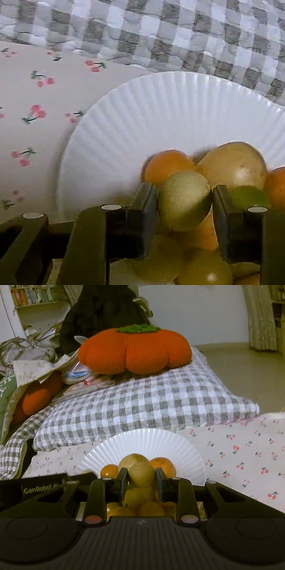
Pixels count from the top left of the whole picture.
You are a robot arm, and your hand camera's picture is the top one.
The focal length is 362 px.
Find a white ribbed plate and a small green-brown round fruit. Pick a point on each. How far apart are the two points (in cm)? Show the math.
White ribbed plate: at (189, 112), depth: about 26.2 cm
Small green-brown round fruit: at (184, 199), depth: about 14.9 cm
Difference in the image plane: about 3.6 cm
Depth difference = 26.2 - 14.9 = 11.3 cm
Total distance = sqrt(difference in the image plane^2 + depth difference^2) = sqrt(3.6^2 + 11.3^2) = 11.9 cm
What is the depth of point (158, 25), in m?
0.30
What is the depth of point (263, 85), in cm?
34.8
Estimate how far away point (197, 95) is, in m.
0.27
